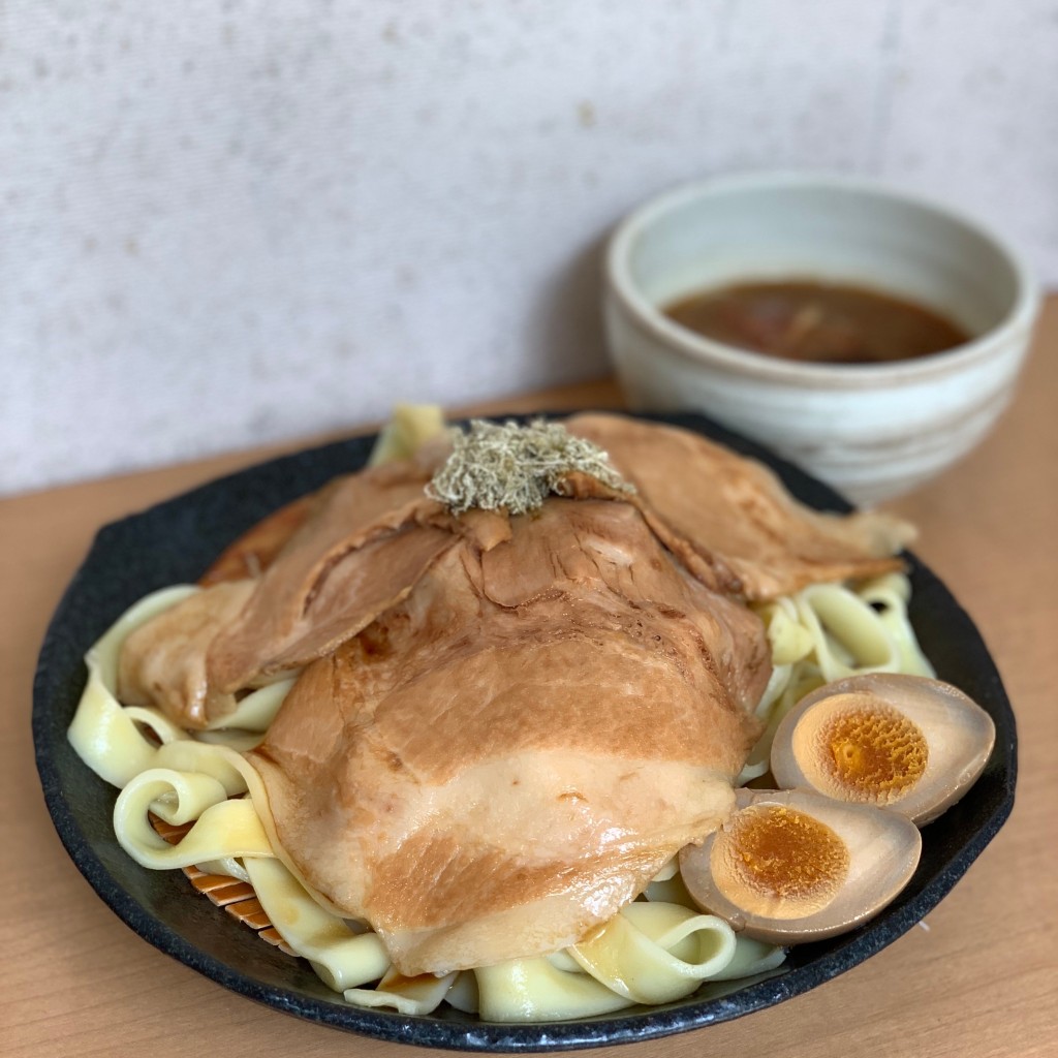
Question: Which object, the bowl rim or the black plate at (292, 978), has more distance to the camera? Reply in plain English.
Answer: The bowl rim, it's more distant.

Question: From where this photo was taken, how far away is the halved soft-boiled egg at (800, 866)? Report lengths in centimeters. Reply in plain English.
Answer: Approximately 42.2 cm.

Question: What's the camera's distance to the white ceramic bowl? Report lengths in centimeters. Reply in plain English.
Answer: Around 53.9 cm.

Question: is the pork slice on top at (516, 740) more distant from the lens than the brown soup
Answer: Nope.

Question: how far is the pork slice on top at (516, 740) from the halved soft-boiled egg at (800, 866) in real life
Report lengths in centimeters. Reply in plain English.
Answer: The distance is about 7.2 cm.

Question: whats closer to the camera the surface at (902, 247) or the surface at (522, 608)
Reply in plain English.
Answer: The surface at (522, 608), I think.

Question: What is the Euclidean distance between the surface at (902, 247) and the surface at (219, 889)? Report lengths in centimeters. Reply in plain English.
Answer: They're about 31.9 cm apart.

Question: Depth estimate for the surface at (219, 889), please. Report lengths in centimeters. Reply in plain English.
Answer: 44.0 cm or so.

